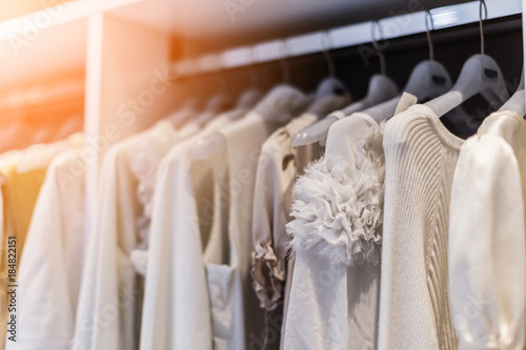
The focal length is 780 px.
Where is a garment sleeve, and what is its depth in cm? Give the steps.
Location: (267, 230)
Edges: (267, 308), (271, 138)
Size in the image = √((271 − 267)² + (308 − 138)²) = 170 px
Real size ≈ 28.5 cm
Distance = focal length × real size ÷ size in the image = 780 × 28.5 ÷ 170 = 130.8 cm
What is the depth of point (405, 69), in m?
1.572
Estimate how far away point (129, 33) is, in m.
1.522
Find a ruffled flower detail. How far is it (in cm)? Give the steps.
Location: (342, 205)
Edges: (323, 256), (381, 124)
Size in the image = √((381 − 323)² + (256 − 124)²) = 144 px
Real size ≈ 21.4 cm
Distance = focal length × real size ÷ size in the image = 780 × 21.4 ÷ 144 = 115.9 cm
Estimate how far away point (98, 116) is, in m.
1.450
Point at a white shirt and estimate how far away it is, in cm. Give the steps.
Location: (337, 242)
Edges: (326, 347), (351, 116)
Size in the image = √((351 − 326)² + (347 − 116)²) = 232 px
Real size ≈ 34.9 cm
Distance = focal length × real size ÷ size in the image = 780 × 34.9 ÷ 232 = 117.3 cm
